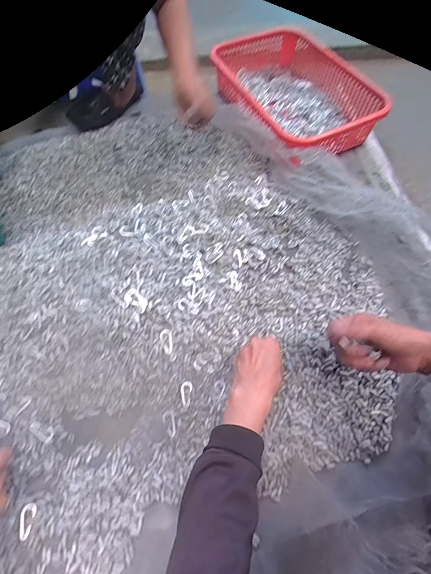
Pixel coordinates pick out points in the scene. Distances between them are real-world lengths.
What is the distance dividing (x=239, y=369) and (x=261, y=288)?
236 mm

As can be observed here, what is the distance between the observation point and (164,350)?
50.1cm

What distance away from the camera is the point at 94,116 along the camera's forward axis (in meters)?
0.838

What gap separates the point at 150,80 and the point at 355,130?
2.841 feet

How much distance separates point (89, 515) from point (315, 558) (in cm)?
30.6

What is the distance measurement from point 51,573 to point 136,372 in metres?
0.270

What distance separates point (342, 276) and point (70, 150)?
2.330 ft

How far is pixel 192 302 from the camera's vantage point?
532mm

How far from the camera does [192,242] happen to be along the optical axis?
580 mm

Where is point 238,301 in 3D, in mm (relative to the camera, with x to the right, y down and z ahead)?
(44, 28, 603)

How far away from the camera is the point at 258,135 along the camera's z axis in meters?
0.765

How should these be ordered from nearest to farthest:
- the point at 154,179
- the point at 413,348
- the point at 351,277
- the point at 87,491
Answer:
the point at 413,348 → the point at 87,491 → the point at 351,277 → the point at 154,179

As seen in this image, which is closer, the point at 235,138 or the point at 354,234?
the point at 354,234

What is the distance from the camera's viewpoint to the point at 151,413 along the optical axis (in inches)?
19.73

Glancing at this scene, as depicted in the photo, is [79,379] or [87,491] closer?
[87,491]

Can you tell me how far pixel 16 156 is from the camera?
0.739 meters

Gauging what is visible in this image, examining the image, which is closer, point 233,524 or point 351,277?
point 233,524

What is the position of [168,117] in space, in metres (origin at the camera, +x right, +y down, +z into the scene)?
(-0.128, -0.465, 0.864)

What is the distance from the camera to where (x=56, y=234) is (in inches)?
23.64

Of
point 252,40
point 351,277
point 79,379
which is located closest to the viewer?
point 79,379

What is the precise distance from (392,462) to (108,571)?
423 millimetres

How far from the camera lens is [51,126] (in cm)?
82.4

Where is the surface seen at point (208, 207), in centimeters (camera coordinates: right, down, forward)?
(-1.4, -16.7, 66.2)
